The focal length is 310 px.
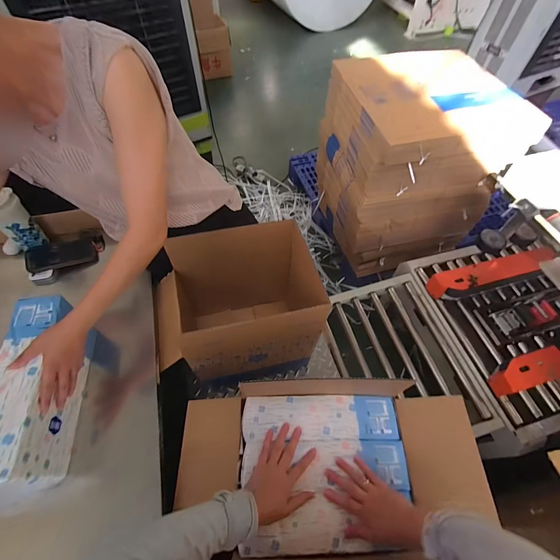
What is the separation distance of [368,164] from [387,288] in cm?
47.3

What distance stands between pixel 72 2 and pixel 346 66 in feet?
3.241

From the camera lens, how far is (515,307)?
3.671 feet

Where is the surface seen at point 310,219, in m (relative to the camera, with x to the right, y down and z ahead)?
(0.198, -0.395, 2.008)

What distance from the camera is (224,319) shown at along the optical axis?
108.2 centimetres

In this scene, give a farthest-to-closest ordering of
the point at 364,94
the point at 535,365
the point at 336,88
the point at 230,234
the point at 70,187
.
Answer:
the point at 336,88, the point at 364,94, the point at 535,365, the point at 230,234, the point at 70,187

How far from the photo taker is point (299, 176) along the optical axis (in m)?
2.024

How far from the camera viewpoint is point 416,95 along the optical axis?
107.9 centimetres

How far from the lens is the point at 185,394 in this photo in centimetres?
94.9

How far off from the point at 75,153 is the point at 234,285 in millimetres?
571

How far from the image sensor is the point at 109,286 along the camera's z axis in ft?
1.882

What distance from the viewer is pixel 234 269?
0.948m

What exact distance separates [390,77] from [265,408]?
1214 millimetres

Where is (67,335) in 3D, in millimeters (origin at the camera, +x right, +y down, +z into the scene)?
(-380, 99, 547)

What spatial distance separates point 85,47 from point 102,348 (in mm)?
606

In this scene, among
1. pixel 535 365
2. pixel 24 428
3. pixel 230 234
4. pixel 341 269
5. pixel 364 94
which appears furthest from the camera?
pixel 341 269

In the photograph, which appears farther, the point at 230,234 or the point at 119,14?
the point at 119,14

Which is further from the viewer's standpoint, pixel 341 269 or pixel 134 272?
pixel 341 269

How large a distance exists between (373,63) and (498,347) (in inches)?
45.55

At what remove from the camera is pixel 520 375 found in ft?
3.045

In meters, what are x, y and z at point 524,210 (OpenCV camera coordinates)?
(0.667, -0.190, 0.834)

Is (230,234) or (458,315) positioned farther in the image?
(458,315)

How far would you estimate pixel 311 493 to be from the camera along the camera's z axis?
1.871 feet
